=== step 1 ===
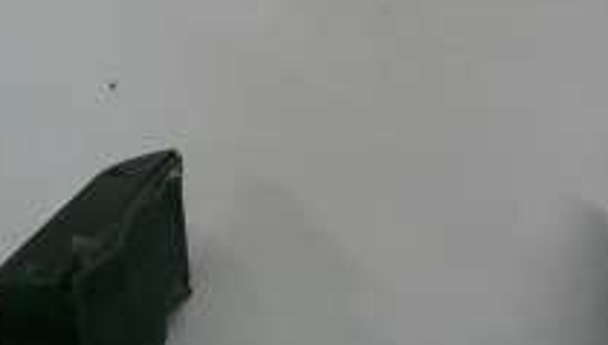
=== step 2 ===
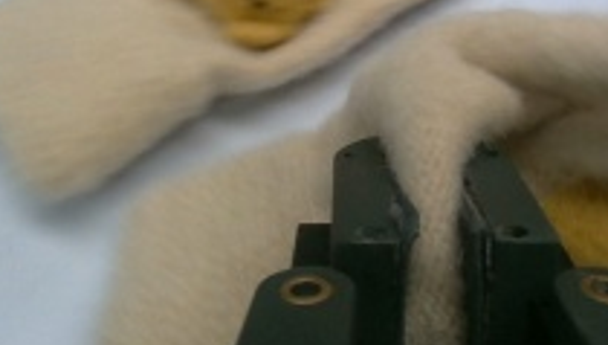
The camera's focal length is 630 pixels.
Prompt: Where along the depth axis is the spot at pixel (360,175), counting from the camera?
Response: 0.099 metres

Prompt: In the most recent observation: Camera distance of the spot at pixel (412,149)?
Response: 0.097 metres

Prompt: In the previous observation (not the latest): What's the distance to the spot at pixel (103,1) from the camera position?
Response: 0.138 metres

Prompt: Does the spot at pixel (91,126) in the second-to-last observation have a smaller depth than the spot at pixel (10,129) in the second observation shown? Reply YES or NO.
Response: YES

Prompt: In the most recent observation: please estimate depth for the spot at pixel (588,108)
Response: 0.112 metres

